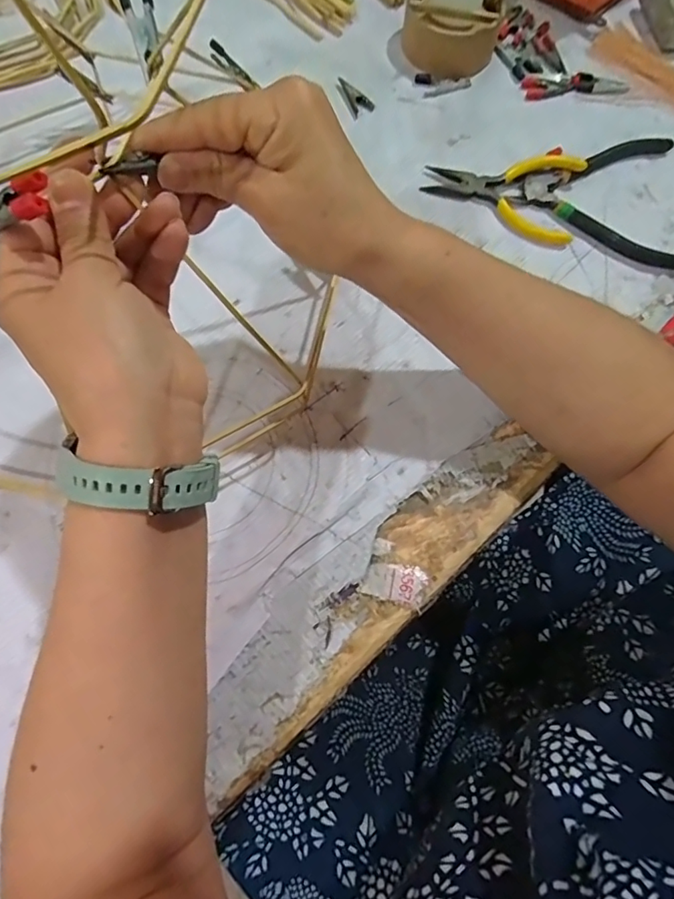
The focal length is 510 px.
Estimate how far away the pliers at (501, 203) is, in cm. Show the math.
Edges: (420, 188), (586, 161)
Physical span across the view ≈ 13.3 cm
Span in the image = √((586 − 420)² + (188 − 161)²) = 168 px
Distance from the camera = focal length × physical span / span in the image = 510 × 13.3 / 168 = 40.4 cm
